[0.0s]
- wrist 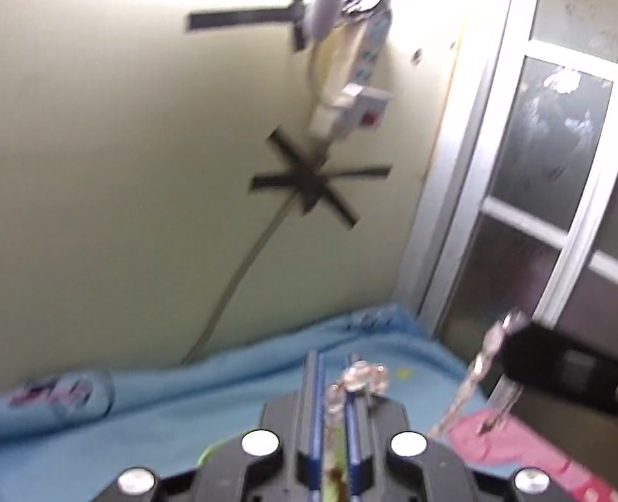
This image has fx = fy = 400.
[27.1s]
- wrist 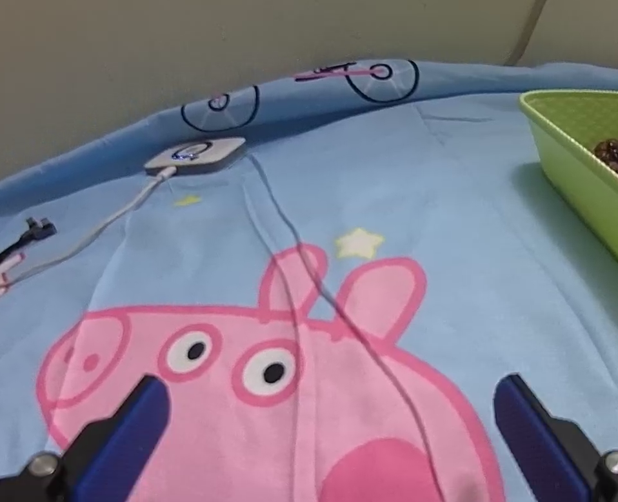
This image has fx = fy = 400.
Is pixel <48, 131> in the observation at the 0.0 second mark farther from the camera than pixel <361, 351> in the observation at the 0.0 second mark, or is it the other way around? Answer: pixel <361, 351> in the observation at the 0.0 second mark
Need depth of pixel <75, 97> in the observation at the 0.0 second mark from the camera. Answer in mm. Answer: 271
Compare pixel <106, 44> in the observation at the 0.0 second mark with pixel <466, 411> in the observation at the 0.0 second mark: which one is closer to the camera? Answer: pixel <106, 44> in the observation at the 0.0 second mark
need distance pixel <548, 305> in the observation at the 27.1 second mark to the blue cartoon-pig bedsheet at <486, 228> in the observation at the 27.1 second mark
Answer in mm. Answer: 64
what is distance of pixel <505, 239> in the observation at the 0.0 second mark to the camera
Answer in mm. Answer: 601
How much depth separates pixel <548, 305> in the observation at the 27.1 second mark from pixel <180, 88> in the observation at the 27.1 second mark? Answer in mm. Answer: 208
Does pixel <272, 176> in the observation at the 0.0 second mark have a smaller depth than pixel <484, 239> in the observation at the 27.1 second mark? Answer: no
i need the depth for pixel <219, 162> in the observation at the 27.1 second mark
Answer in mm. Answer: 334
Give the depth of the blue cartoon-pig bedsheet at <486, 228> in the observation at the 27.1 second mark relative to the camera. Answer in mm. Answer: 210
